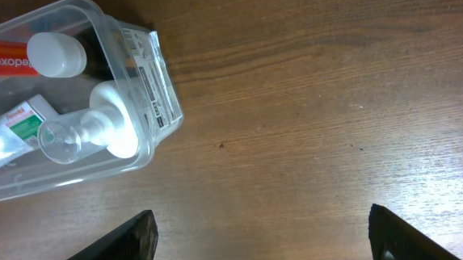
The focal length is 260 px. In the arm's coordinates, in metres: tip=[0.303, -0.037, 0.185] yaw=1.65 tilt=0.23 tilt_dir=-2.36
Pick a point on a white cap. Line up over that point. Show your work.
White cap: at (56, 52)
Spot straight below the gripper: (280, 115)
Gap right in the picture ~ -0.147 m
Gap up in the picture ~ 0.062 m
Picture right, in the arm's axes = (cos(yaw), sin(yaw)) = (cos(1.65), sin(1.65)) = (-0.079, 0.997)
Picture up, in the arm's axes = (-sin(yaw), cos(yaw)) = (-0.997, -0.079)
Move = gap right * picture right + gap up * picture up = -0.147 * (-0.079, 0.997) + 0.062 * (-0.997, -0.079) = (-0.050, -0.151) m
Goal = tip + move = (0.303, -0.037) + (-0.050, -0.151) = (0.253, -0.188) m
Distance to move = sqrt((-0.050)**2 + (-0.151)**2) = 0.159 m
Lined up already (within 0.02 m)? 0.159 >= 0.02, so no
